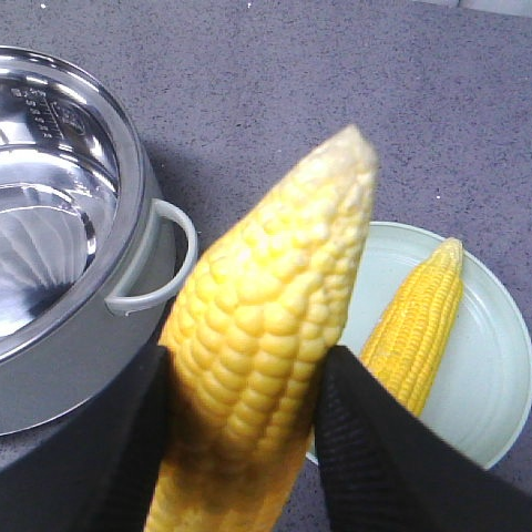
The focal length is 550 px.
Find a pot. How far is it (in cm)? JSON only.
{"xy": [36, 277], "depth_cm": 42.0}
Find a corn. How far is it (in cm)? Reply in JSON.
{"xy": [257, 316], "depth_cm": 10.2}
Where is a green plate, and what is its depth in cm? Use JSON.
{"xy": [479, 403], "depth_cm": 37.3}
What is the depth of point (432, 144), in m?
0.497
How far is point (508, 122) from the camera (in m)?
0.505
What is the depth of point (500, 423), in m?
0.362
